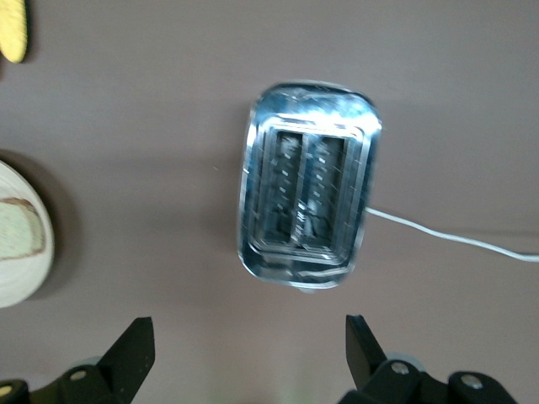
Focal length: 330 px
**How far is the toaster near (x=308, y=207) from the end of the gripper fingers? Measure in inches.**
9.8 in away.

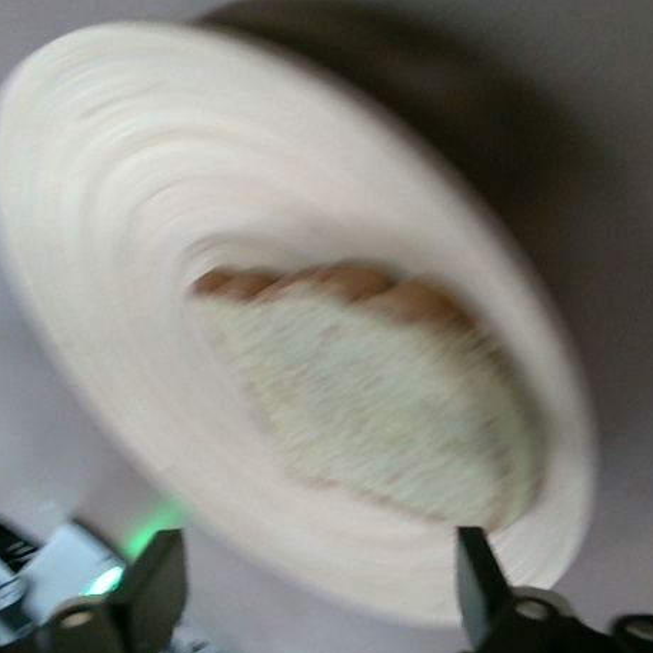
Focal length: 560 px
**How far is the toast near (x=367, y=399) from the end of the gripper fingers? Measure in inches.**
2.5 in away.

